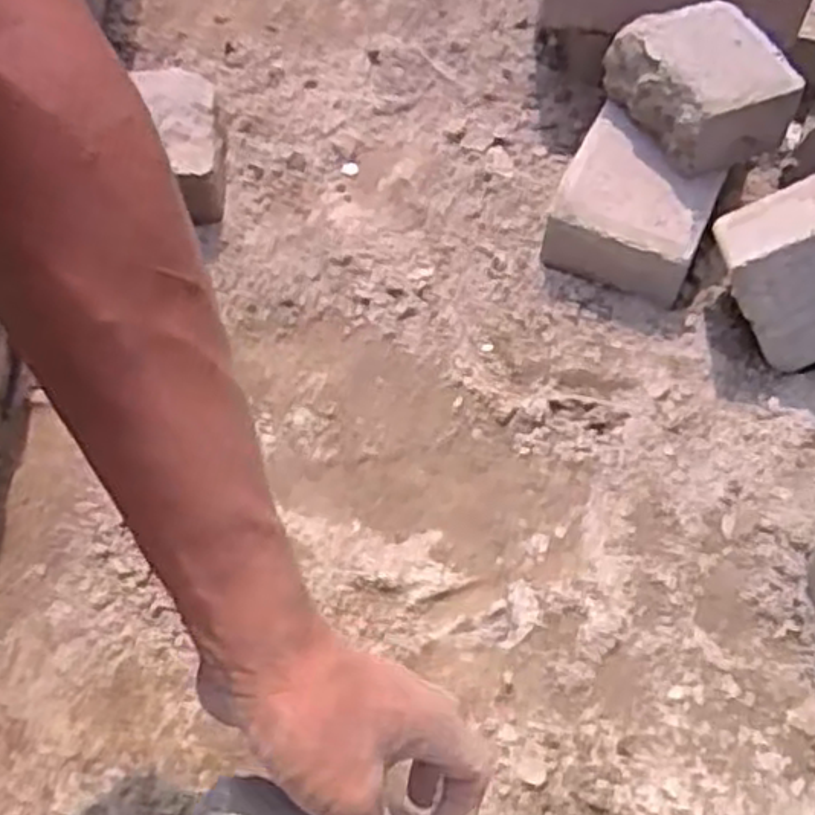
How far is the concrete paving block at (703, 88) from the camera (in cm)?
73.8
